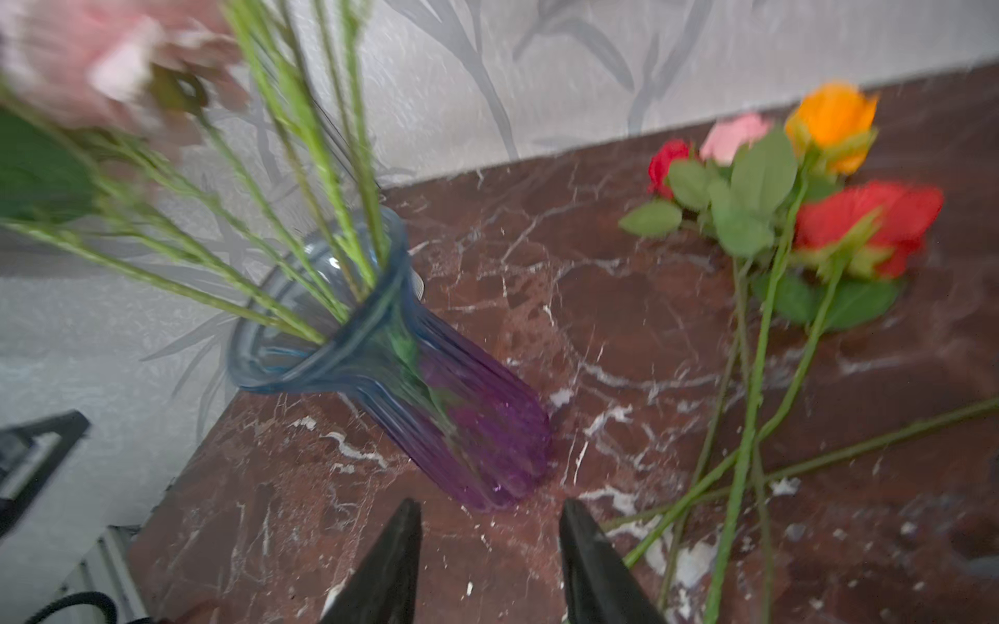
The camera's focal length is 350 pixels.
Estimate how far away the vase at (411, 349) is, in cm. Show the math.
Actual span ≈ 22.4 cm
Opposite edges: (268, 274), (549, 422)
Span in pixels = √((549 − 268)² + (422 − 274)²) = 318 px
Distance = focal length × actual span / span in pixels = 350 × 22.4 / 318 = 24.7 cm
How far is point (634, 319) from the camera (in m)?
0.33
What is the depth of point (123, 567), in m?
0.48
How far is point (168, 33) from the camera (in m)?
0.13
